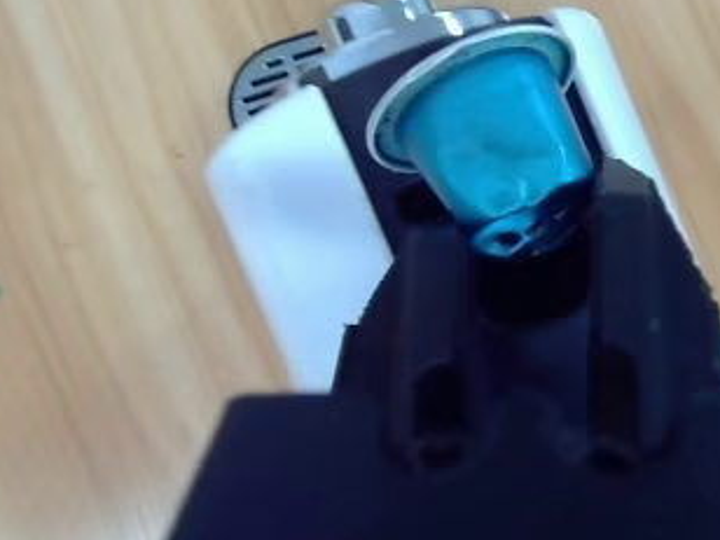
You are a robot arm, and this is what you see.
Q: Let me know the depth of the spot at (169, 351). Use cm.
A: 34.1 centimetres.
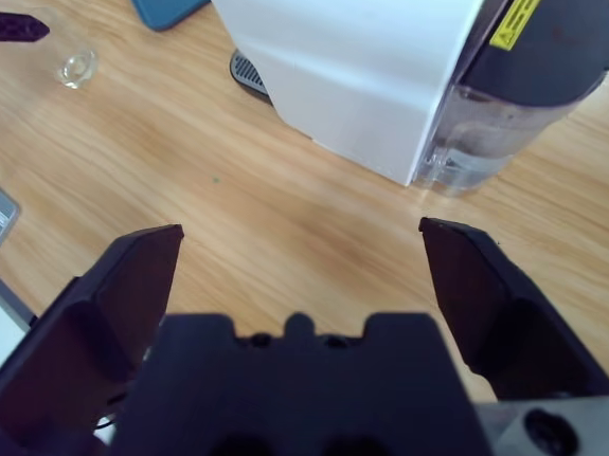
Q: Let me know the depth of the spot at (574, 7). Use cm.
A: 18.0 centimetres.
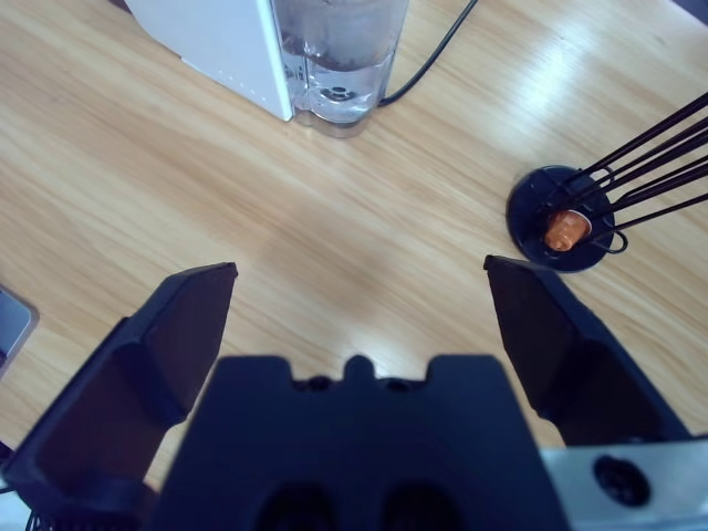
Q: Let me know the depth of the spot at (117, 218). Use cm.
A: 29.9 centimetres.
